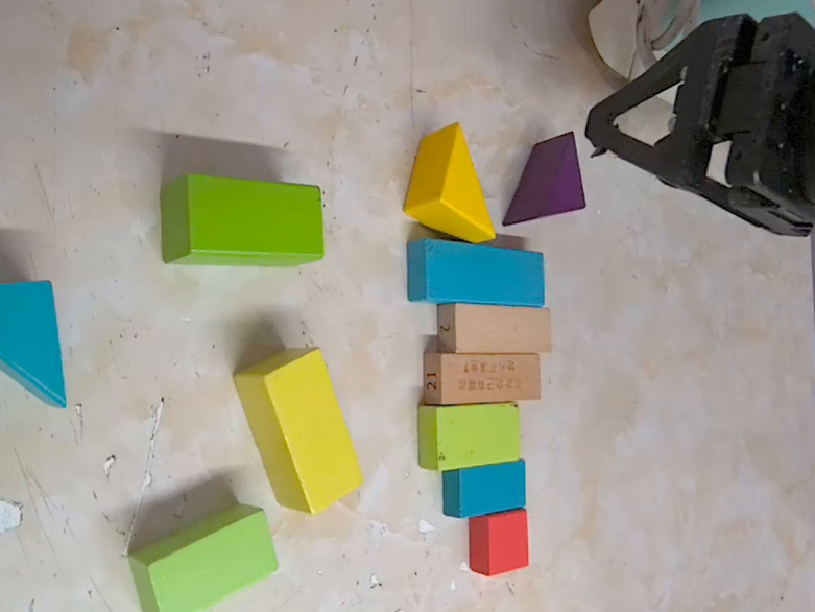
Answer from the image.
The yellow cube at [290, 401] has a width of 4 cm.
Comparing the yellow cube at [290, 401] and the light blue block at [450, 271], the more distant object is the light blue block.
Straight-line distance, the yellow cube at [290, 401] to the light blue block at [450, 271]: 12 cm.
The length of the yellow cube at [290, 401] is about 6 cm.
